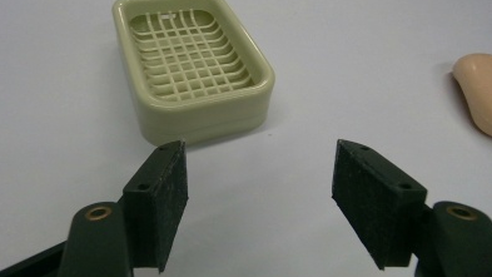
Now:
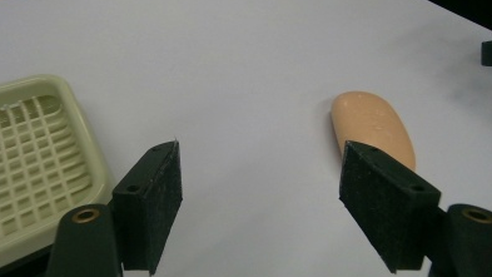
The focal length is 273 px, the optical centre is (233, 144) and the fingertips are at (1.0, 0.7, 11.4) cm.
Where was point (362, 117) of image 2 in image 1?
out of view
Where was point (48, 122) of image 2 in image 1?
[202, 31]
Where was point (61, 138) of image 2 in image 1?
[217, 45]
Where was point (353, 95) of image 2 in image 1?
[480, 59]
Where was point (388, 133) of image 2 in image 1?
out of view
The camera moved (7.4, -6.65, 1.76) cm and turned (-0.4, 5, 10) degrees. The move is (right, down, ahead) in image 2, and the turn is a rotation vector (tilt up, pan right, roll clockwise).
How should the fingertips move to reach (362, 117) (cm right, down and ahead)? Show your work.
Match in image 1: out of view, so can't triangulate
Depth ≈ 21.3 cm
Right of the camera = (x - centre x) · depth / focal length = (362 - 233) · 21.3 / 273 = 10.1 cm
Down from the camera = (y - centre y) · depth / focal length = (117 - 144) · 21.3 / 273 = -2.1 cm
Offset = (right, down, depth) - fingertips = (10.1, -2.1, 21.3) - (1.0, 0.7, 11.4) = (9.1, -2.8, 9.9) cm
If I closed now, would that point be between the fingertips? no
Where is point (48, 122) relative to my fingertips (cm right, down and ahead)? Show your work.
Match in image 1: (202, 31)
Lens distortion: small
Corrected for the turn = (202, 31) rotated by (0.4, -5, -10) degrees = (158, 36)
Shift in x = 158 - 48 = 110 px
Pixels from centre = 158 - 233 = -75 px
Depth = (focal length · move right - pixels from centre · move ahead) / shift = (273 · 7.4 - (-75) · 1.76) / 110 = (2020.2 - (-132)) / 110 = 2152.2 / 110 = 19.6 cm
Right of the camera ≈ -13.5 cm
Down from the camera ≈ -1.6 cm
Offset = (right, down, depth) - fingertips = (-13.5, -1.6, 19.6) - (1.0, 0.7, 11.4) = (-14.5, -2.3, 8.2) cm
If I closed now, would that point be between the fingertips? no
